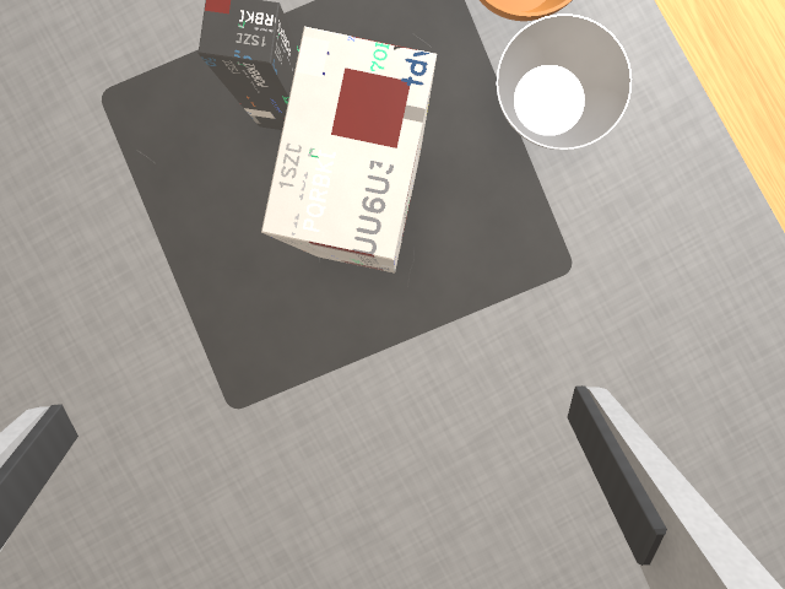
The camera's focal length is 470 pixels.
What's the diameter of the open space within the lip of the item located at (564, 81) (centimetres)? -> 12.0
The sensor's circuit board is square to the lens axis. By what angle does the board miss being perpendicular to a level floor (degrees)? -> 89
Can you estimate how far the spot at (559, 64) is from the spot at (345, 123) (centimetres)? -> 30.1
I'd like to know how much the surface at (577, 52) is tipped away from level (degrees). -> 55
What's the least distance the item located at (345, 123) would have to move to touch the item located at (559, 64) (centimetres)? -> 7.7
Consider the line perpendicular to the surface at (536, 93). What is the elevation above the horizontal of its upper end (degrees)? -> 90
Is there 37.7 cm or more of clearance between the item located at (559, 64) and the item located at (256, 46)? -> no
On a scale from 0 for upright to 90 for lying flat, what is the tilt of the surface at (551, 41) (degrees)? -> 33
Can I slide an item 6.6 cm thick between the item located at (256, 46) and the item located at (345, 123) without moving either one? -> no
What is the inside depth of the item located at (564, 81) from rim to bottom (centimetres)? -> 4.1
